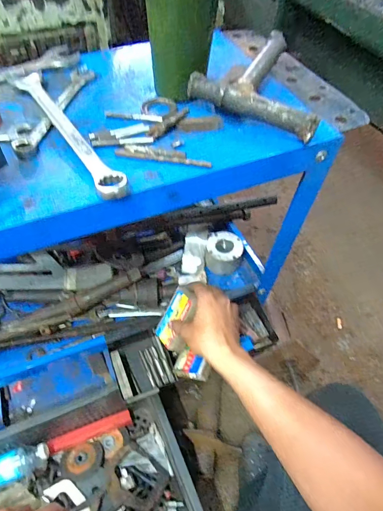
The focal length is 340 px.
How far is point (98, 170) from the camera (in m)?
0.405
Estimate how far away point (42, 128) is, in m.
0.443
